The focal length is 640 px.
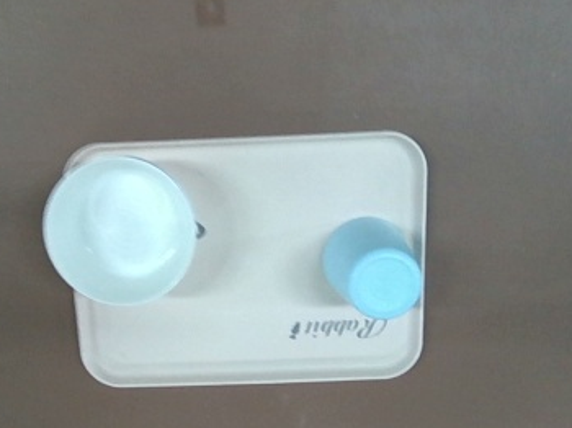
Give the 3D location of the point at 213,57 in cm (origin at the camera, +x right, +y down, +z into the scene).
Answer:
(-6.1, -12.8, 52.5)

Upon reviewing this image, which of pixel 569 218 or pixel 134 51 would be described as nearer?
pixel 134 51

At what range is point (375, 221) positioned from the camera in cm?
55.2

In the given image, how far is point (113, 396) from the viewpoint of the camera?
567mm

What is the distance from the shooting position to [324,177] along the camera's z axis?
0.549 meters

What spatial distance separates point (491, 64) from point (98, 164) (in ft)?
1.078

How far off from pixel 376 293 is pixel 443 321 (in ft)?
0.426

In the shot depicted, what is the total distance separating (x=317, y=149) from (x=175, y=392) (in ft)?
0.838

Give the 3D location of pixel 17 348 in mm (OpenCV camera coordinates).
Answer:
(-247, 124, 552)

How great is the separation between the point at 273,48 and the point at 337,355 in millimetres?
274

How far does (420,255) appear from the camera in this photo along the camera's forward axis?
0.564 meters

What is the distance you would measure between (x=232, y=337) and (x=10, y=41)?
31.6cm

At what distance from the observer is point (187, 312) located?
0.559 meters

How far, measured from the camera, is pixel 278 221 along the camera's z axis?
21.73 inches

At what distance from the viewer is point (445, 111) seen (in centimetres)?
54.9

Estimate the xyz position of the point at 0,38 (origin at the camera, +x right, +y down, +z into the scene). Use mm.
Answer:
(-235, -145, 508)

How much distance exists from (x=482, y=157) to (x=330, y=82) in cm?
14.4

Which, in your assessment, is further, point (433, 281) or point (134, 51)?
point (433, 281)

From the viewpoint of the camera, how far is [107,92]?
20.57 inches

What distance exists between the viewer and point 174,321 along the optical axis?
0.559 m

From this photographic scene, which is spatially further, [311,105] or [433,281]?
[433,281]
